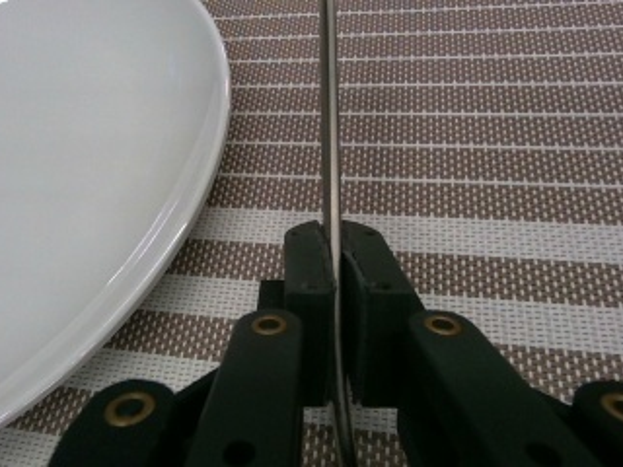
Question: Let me know the depth of the striped placemat @ (513,146).
Answer: 127mm

Question: How far into the scene is the white plate @ (28,195), counting from the camera?
Answer: 135mm

Question: Give the depth of point (462,269) relative to the camera.
Answer: 112mm

Question: what is distance of point (121,421) to the camera
Answer: 53mm

Question: Distance of point (509,90) from the lens?
Answer: 137mm

